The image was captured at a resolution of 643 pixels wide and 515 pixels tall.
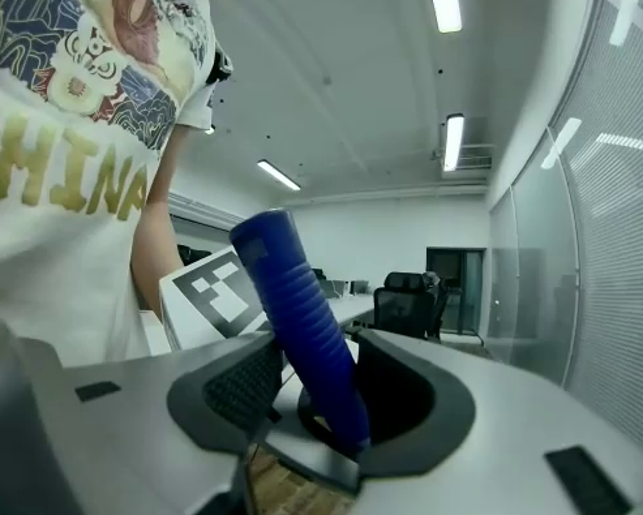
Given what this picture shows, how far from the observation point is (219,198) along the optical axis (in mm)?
4073

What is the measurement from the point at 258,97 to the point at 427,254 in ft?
14.209

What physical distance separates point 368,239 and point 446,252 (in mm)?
1754

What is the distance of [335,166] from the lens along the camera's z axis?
4211mm

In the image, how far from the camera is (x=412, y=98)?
2.212 m

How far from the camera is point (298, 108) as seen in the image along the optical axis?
2621 millimetres

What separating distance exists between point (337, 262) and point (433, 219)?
7.856 feet

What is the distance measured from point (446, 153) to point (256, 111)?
309.4 centimetres

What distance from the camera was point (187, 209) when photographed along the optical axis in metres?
3.562

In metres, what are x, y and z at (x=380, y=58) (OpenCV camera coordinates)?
(0.751, -2.433, 1.662)

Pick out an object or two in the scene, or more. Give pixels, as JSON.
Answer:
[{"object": "handle", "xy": [303, 333]}]

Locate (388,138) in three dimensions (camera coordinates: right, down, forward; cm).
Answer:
(126.3, -219.2, 317.7)

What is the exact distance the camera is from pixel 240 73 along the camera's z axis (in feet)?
6.293

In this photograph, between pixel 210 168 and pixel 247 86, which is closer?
pixel 247 86

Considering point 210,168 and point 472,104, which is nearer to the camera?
point 472,104

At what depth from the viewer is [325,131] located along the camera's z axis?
122.73 inches

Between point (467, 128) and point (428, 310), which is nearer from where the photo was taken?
point (428, 310)

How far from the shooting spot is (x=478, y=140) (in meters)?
2.717
